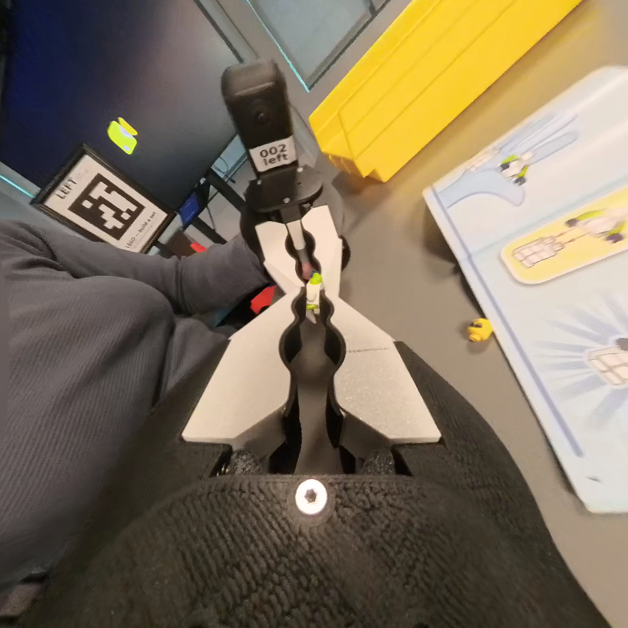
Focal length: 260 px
extra depth of the spot at pixel (174, 30) over the spot at pixel (581, 485): 1.069 m.
sensor-to-spot at pixel (252, 200) distance: 0.238 m.
deeper object, the spot at pixel (110, 344) vs the spot at pixel (8, 109): The spot at pixel (8, 109).
camera range to the spot at pixel (482, 134): 0.255 m.
the spot at pixel (8, 109) to the spot at pixel (482, 134) straight line: 2.451 m.
estimated depth of the spot at pixel (198, 431): 0.066 m.
point-to-point distance the spot at pixel (110, 344)–the spot at pixel (252, 200): 0.208 m.
